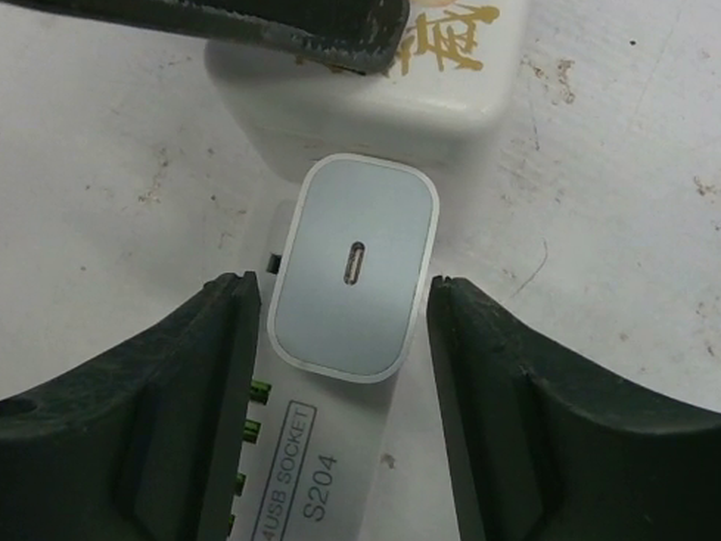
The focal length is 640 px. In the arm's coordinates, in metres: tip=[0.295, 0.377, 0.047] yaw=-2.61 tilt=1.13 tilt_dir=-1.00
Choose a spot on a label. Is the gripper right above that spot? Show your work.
Label: pixel (300, 413)
Where the gripper would land: (340, 288)
Error right in the picture ≈ -0.008 m
Error up in the picture ≈ -0.028 m
Picture right, in the arm's axes = (cos(yaw), sin(yaw)) = (cos(-2.61), sin(-2.61)) = (-0.862, -0.507)
Picture up, in the arm's axes = (-sin(yaw), cos(yaw)) = (0.507, -0.862)
Move = error right · picture right + error up · picture up = -0.008 · (-0.862, -0.507) + (-0.028) · (0.507, -0.862) = (-0.007, 0.028) m
Target = tip + move = (0.295, 0.377) + (-0.007, 0.028) = (0.288, 0.405) m
Length of the move = √((-0.007)² + 0.028²) = 0.029 m
Lined up (within 0.02 m)? 0.029 ≥ 0.02, so no
